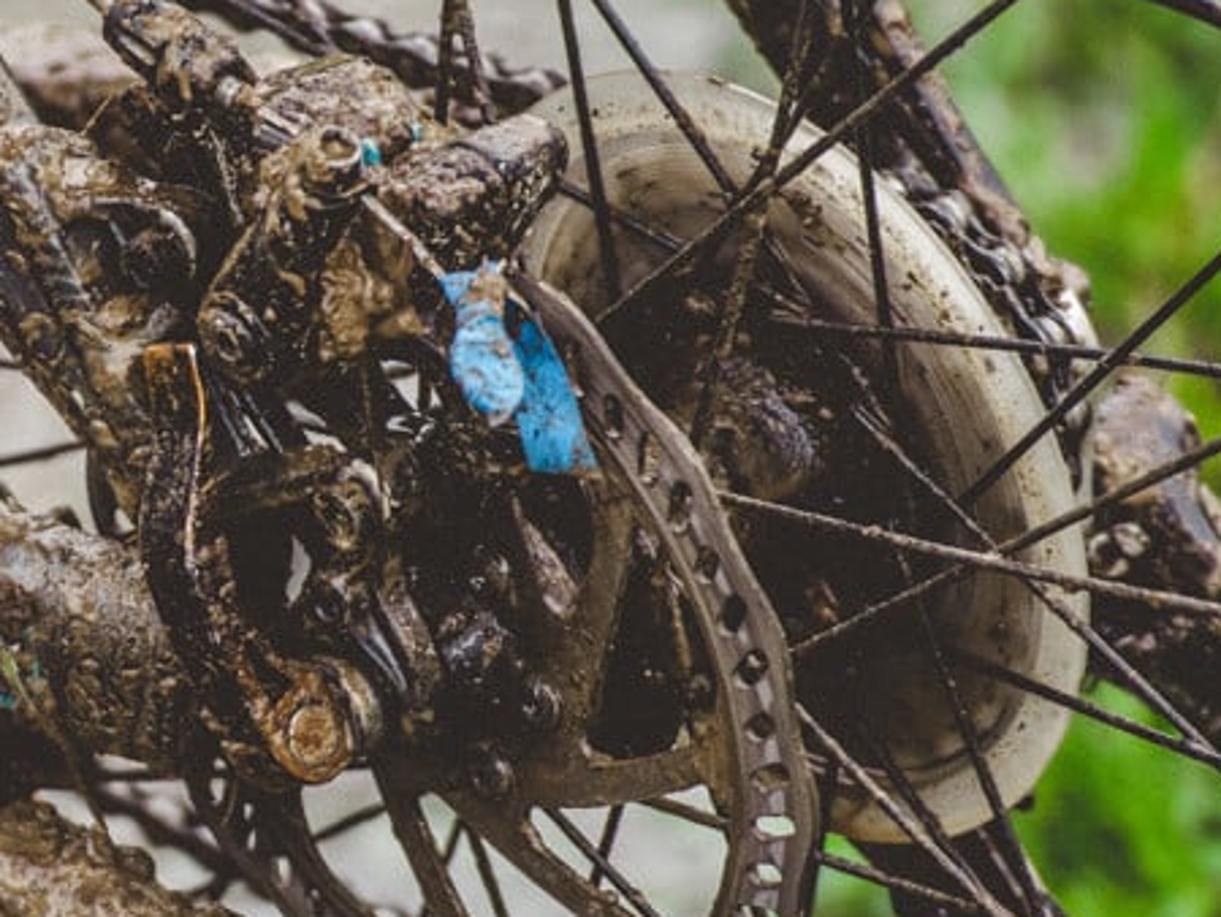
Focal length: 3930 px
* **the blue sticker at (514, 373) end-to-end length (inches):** 2
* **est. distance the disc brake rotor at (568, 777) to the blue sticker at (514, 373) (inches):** 4
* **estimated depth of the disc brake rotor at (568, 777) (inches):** 32
